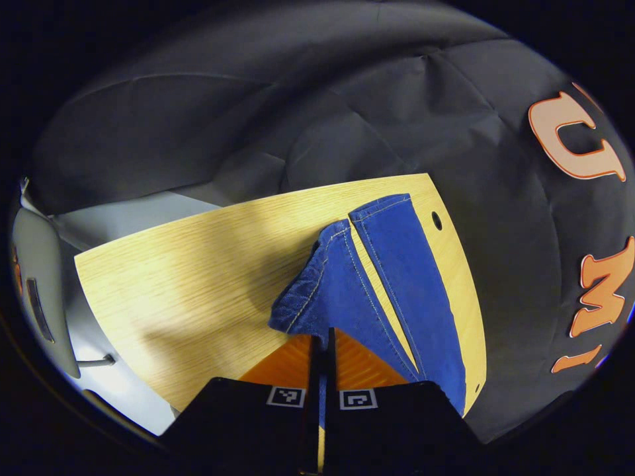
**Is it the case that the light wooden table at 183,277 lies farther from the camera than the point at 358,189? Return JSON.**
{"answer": false}

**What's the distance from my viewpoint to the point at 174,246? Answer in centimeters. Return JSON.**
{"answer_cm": 15.2}

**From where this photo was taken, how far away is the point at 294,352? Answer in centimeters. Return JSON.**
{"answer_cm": 10.6}

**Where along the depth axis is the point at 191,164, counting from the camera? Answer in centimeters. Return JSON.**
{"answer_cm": 61.8}

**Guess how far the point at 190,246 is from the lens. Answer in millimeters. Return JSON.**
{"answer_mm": 161}

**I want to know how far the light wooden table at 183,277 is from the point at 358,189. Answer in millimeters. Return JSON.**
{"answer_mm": 287}

